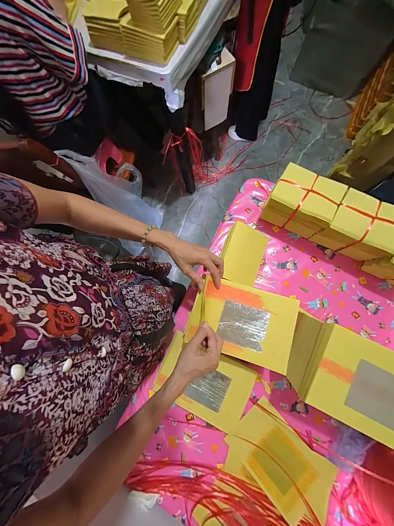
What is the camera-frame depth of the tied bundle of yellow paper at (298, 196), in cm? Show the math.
Edges: (272, 189), (334, 215)
Physical size across the line of sight ≈ 20.0 cm
Size in pixels = √((334 − 272)² + (215 − 189)²) = 67 px
Focal length ≈ 190 px
Distance from the camera = focal length × physical size ÷ size in pixels = 190 × 20.0 ÷ 67 = 56.7 cm
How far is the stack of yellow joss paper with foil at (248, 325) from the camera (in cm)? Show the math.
Edges: (191, 311), (292, 339)
Physical size across the line of sight ≈ 23.8 cm
Size in pixels = √((292 − 191)² + (339 − 311)²) = 105 px
Distance from the camera = focal length × physical size ÷ size in pixels = 190 × 23.8 ÷ 105 = 43.1 cm
